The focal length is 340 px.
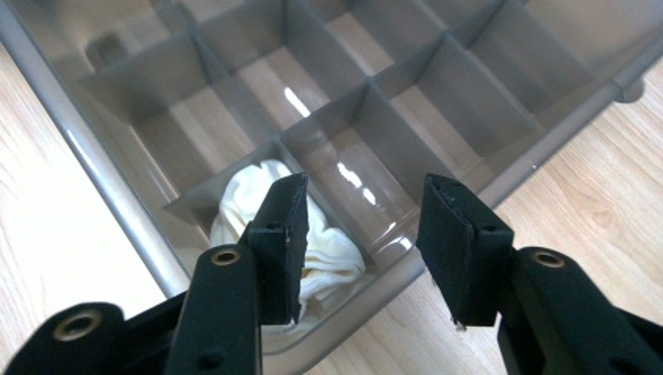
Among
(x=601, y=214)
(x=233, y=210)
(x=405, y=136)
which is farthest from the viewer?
(x=601, y=214)

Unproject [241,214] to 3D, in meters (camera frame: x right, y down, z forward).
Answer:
(-0.043, 0.013, 0.163)

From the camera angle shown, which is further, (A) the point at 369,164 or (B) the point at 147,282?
(A) the point at 369,164

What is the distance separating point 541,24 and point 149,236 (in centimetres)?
24.9

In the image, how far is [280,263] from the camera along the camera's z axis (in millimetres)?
75

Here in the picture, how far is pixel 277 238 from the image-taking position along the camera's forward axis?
73mm

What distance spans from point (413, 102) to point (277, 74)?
0.095 meters

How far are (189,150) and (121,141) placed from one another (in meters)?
0.037

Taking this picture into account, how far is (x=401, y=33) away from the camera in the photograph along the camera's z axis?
0.780ft

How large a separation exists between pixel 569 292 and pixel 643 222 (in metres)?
0.250

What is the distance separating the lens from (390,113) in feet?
0.608

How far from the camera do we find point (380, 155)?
21.7 centimetres

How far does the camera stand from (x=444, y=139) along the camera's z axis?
0.754 feet

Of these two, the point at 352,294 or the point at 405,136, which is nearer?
the point at 352,294

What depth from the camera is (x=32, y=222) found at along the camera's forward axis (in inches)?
7.10

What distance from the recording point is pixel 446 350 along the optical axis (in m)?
0.191

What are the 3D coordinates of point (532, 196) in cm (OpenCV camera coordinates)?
(13.6, 0.6, 22.9)
